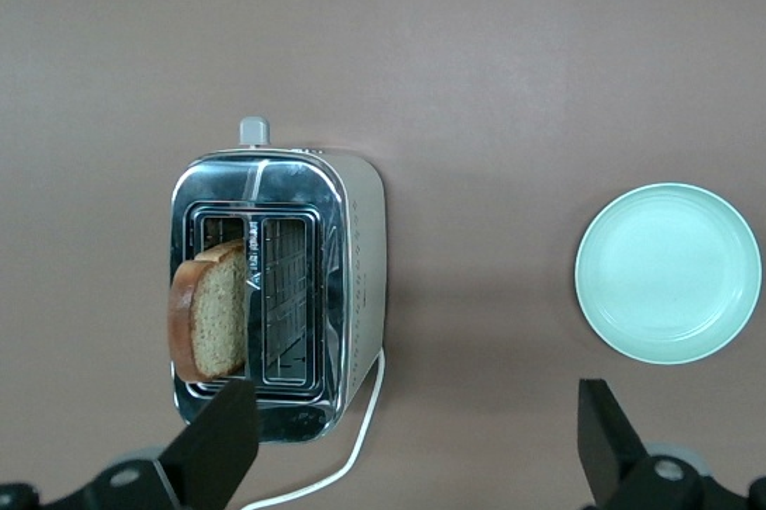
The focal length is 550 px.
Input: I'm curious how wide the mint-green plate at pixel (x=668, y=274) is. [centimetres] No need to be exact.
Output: Maybe 20 cm.
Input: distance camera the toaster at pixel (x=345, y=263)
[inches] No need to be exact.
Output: I'd estimate 18 in.
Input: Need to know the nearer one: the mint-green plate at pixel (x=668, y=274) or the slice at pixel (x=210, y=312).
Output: The slice is closer to the camera.
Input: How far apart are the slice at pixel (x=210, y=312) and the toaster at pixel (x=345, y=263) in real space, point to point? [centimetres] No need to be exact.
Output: Straight line: 11 cm.
